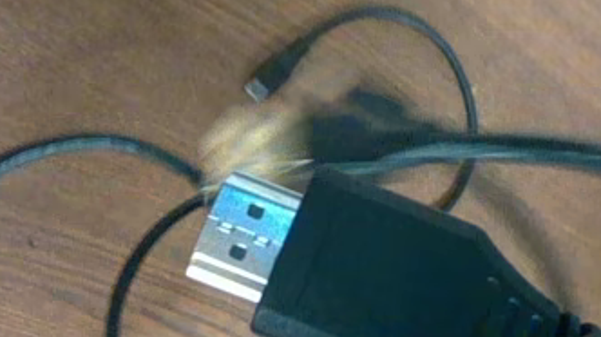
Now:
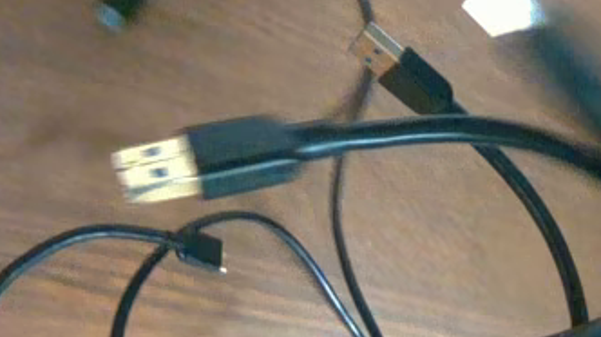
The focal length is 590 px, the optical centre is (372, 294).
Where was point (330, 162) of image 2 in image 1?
hidden
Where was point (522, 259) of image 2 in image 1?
out of view
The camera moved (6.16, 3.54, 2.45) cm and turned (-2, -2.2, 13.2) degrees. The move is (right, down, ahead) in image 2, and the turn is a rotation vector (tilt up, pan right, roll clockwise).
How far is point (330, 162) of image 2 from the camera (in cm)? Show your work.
Match in image 1: hidden, so can't triangulate
Depth by eye ≈ 37.5 cm
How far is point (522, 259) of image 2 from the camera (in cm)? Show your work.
Match in image 1: out of view, so can't triangulate
Depth by eye ≈ 44.9 cm
